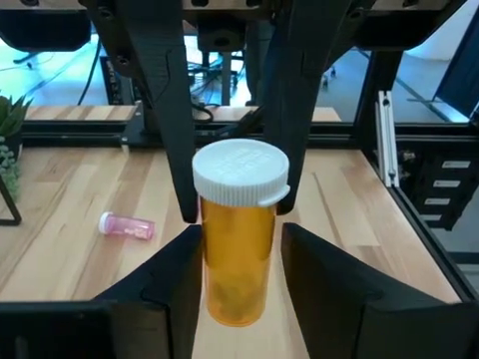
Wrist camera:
A caption banner slides in from one edge of the photo. From which edge, bottom or top, must it come to cover the white cap at 239,165 before the pink bottle at 115,224?
Top.

From the camera, which is not to the left of the other, the white cap at 239,165 or the pink bottle at 115,224?
The white cap.

Name the side of the pink bottle at 115,224 where the white cap at 239,165 is, right or left.
Right.

Judging sizes from this photo as if everything were the same distance away, would you underestimate or overestimate the size of the white cap at 239,165 relative to the pink bottle at 115,224?
Overestimate.

Which would a lidar pulse from the camera bounce back from later: the white cap at 239,165 or the pink bottle at 115,224?
The pink bottle.

